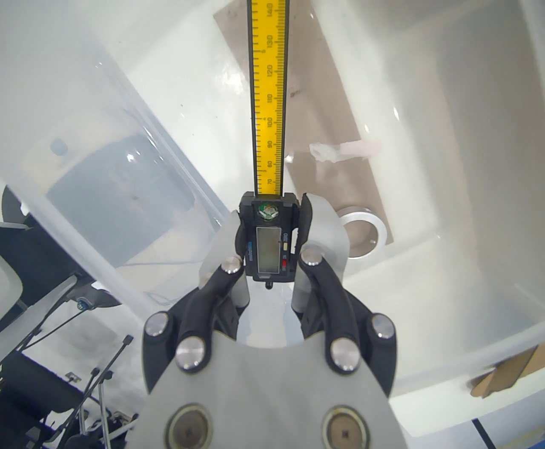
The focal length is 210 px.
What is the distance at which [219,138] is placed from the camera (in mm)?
156

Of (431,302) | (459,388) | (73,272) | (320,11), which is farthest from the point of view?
(73,272)

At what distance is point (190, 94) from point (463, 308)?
1.103 feet

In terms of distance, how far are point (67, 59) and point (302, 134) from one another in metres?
0.188

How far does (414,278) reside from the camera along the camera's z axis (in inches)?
7.78

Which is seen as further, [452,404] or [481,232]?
[452,404]

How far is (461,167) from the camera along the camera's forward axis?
15.3 cm

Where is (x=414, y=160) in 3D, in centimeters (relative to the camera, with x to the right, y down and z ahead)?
(11.0, -4.3, 15.4)

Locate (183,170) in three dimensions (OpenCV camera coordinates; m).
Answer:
(-0.073, -0.038, 0.168)

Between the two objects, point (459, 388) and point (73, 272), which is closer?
point (459, 388)

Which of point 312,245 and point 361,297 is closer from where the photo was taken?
point 312,245

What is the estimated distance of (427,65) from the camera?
128mm

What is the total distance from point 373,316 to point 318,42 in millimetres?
159

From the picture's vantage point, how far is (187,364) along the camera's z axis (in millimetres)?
54

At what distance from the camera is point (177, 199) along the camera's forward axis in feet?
0.586

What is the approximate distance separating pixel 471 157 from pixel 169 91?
23.4 cm

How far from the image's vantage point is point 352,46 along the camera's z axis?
127mm

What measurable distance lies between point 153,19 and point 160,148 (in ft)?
0.285

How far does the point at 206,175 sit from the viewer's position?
0.553 feet

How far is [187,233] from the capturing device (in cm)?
19.1

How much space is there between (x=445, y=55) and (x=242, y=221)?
0.569 feet

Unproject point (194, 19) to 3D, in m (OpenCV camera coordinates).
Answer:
(-0.052, -0.131, 0.127)

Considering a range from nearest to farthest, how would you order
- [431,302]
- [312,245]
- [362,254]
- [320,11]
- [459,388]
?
[312,245]
[320,11]
[362,254]
[431,302]
[459,388]
